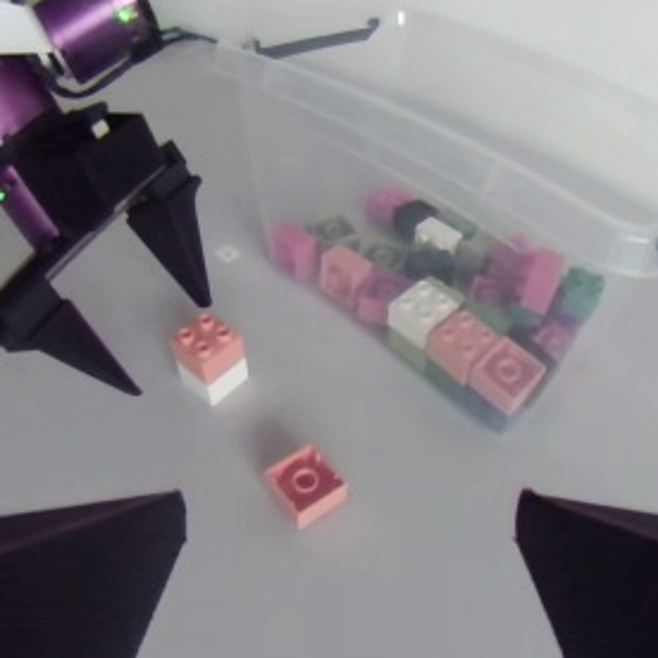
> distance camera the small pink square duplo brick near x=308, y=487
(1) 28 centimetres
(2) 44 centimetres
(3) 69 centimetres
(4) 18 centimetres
1
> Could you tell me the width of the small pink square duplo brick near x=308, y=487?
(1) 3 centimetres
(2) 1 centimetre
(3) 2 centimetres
1
